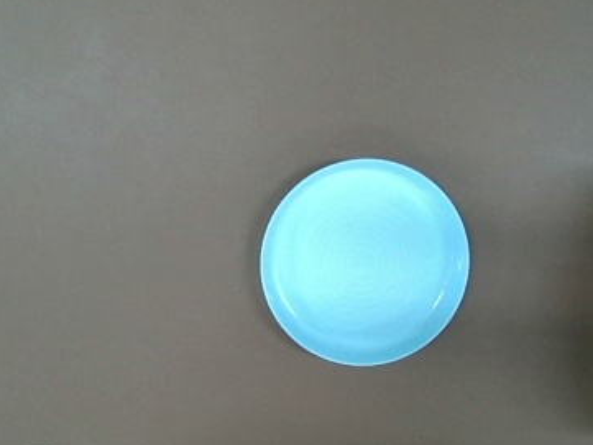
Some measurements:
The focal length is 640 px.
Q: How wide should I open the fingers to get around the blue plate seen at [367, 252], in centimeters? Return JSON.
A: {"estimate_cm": 18.5}
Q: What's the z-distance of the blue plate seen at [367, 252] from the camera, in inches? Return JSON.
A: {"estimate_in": 22.8}
